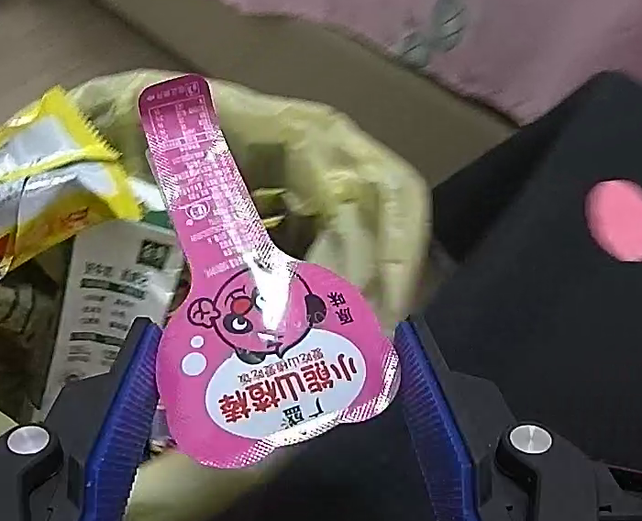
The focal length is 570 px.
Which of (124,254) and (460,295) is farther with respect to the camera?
(124,254)

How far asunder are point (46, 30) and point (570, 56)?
1.271m

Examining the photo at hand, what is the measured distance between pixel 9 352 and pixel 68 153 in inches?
5.06

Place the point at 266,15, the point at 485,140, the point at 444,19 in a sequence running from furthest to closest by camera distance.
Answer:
the point at 266,15 > the point at 485,140 > the point at 444,19

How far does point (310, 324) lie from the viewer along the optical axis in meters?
0.122

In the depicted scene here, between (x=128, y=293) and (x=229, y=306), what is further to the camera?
(x=128, y=293)

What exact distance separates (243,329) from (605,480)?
0.078m

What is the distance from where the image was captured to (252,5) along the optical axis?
754 mm

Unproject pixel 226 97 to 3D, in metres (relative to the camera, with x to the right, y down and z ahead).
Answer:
(-0.044, -0.076, 0.257)

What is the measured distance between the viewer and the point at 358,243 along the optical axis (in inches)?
9.17

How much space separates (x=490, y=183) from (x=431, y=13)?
0.227 metres

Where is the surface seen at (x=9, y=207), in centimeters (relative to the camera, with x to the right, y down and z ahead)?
(-11.7, -1.7, 19.1)

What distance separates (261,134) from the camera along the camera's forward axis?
258 mm

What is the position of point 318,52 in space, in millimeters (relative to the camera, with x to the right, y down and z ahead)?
(-1, -274, 717)

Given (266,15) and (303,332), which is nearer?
(303,332)

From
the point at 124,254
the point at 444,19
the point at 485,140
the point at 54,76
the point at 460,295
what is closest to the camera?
the point at 460,295

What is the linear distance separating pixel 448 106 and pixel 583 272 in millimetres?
432

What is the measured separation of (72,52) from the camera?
45.91 inches

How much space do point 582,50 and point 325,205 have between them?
34.1cm

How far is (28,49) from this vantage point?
46.83 inches

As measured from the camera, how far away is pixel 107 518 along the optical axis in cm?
7.7

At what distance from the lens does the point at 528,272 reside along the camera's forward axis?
20.7 cm

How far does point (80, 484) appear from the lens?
74 millimetres
